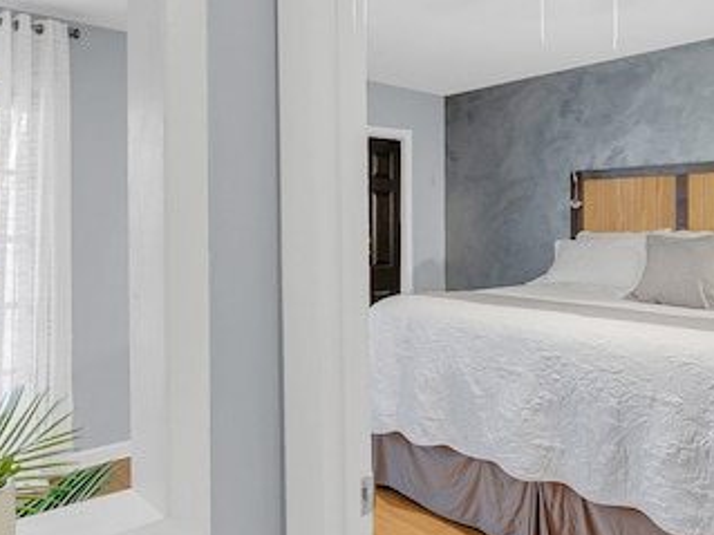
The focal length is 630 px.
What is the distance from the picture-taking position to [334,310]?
2.86 feet

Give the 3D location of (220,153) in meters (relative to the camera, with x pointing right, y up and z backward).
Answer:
(-0.19, 0.16, -0.82)

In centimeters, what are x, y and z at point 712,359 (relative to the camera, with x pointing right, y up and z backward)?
(107, -27, -210)

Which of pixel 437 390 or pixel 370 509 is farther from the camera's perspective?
pixel 437 390

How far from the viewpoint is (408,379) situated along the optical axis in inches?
117

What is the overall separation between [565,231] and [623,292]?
1.05 meters

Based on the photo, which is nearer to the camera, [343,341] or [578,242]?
[343,341]

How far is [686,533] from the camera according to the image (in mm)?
2124

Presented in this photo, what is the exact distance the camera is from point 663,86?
4060 millimetres

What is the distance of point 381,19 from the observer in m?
3.26

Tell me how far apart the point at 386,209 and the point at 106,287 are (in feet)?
8.11

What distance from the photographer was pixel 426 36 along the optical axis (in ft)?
11.8

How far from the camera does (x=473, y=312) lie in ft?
9.38

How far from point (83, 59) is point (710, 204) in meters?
3.66

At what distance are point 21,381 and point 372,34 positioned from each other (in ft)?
8.53

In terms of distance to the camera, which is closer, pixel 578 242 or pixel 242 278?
pixel 242 278

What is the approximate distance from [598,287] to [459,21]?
5.58 ft

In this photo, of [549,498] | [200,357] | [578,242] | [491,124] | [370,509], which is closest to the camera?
[200,357]

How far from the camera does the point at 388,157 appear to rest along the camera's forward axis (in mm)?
5049

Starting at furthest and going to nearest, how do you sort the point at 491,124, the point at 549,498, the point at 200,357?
the point at 491,124 > the point at 549,498 > the point at 200,357

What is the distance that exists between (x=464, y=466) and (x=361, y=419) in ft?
6.72

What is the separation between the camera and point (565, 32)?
361 centimetres

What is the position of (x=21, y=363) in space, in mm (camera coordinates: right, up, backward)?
(-1592, -450, -2864)
